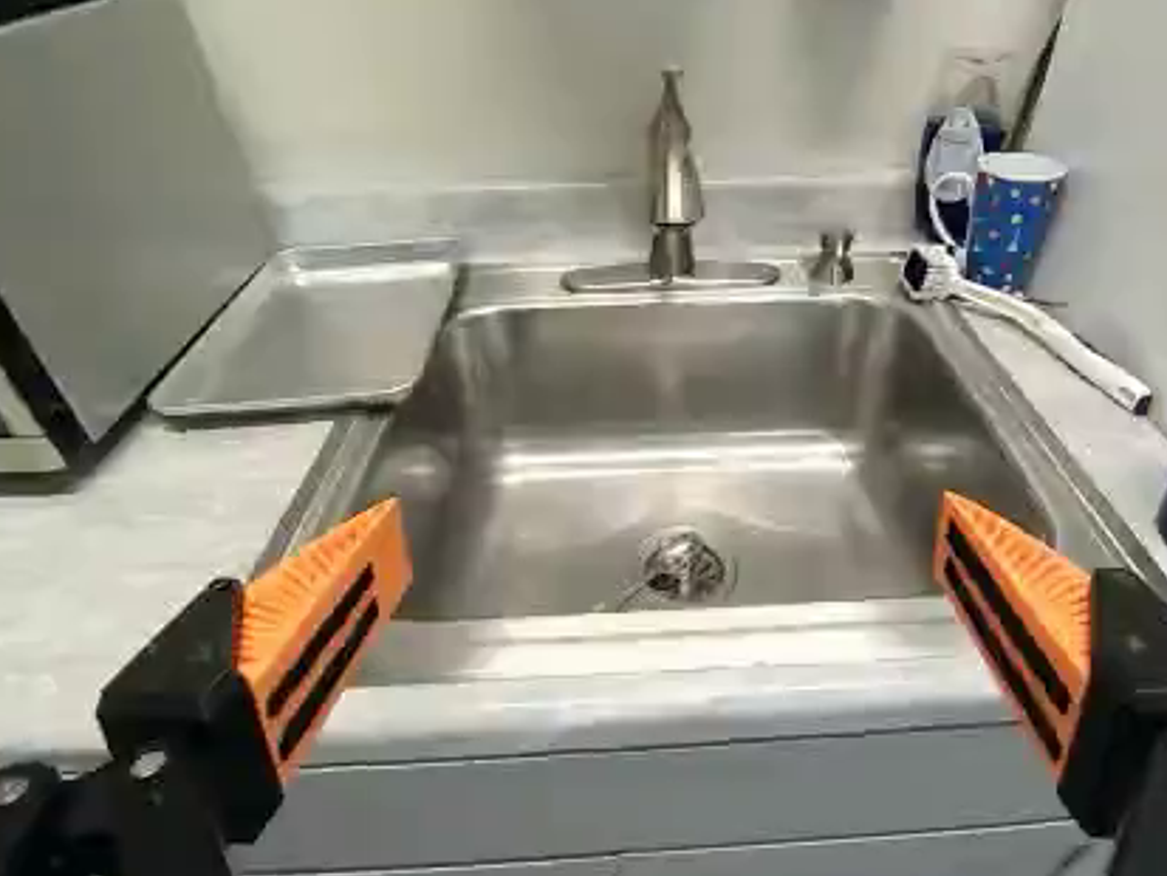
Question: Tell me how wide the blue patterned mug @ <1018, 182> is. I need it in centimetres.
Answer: 7.8 cm

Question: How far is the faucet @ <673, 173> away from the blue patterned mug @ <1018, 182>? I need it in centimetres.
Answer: 37.7 cm

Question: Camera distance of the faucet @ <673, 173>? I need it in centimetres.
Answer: 55.3 cm

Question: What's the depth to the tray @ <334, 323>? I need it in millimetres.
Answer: 742 mm

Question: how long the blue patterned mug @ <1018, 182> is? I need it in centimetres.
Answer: 14.1 cm

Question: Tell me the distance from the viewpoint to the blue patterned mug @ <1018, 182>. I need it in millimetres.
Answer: 685 mm

